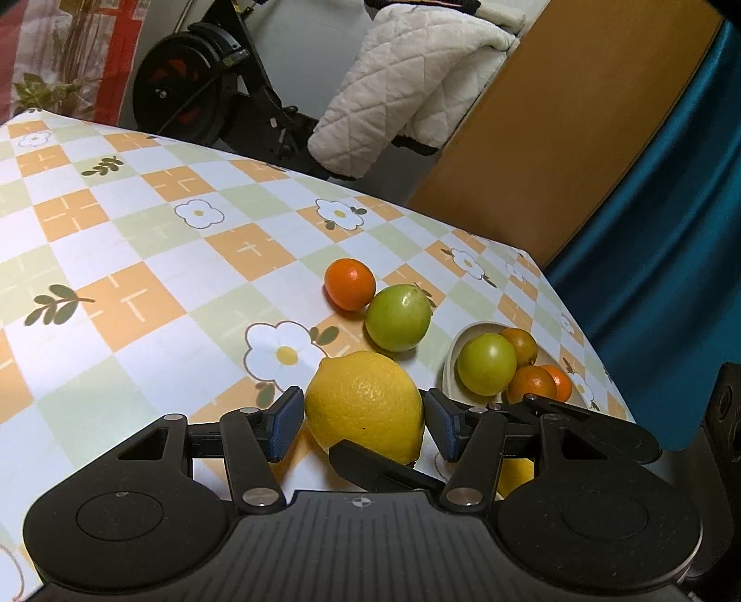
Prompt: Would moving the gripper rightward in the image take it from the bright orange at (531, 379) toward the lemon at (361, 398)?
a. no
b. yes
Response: a

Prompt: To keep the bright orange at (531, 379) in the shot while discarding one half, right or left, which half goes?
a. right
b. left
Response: b

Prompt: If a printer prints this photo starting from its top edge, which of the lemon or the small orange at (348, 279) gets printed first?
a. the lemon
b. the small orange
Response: b

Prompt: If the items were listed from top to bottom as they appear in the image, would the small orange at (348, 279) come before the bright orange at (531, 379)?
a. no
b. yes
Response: b

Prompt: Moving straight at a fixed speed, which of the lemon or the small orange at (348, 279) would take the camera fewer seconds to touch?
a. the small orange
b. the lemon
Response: b

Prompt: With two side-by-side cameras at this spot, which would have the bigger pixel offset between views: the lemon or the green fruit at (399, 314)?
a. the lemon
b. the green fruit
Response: a

